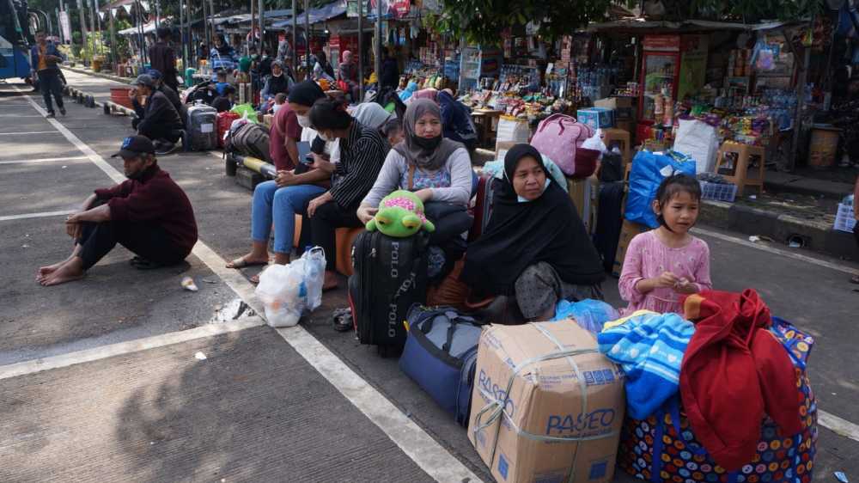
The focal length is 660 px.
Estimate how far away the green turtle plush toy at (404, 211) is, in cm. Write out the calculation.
Edges: (364, 226), (434, 227)
True size ≈ 39.4 cm
Size in pixels = √((434 - 364)² + (227 - 226)²) = 70 px
Depth = focal length × true size / size in pixels = 660 × 39.4 / 70 = 371.5 cm
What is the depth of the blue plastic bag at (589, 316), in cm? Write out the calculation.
Edges: (560, 301), (616, 319)
True size ≈ 31.3 cm
Size in pixels = √((616 - 560)² + (319 - 301)²) = 59 px
Depth = focal length × true size / size in pixels = 660 × 31.3 / 59 = 350.1 cm
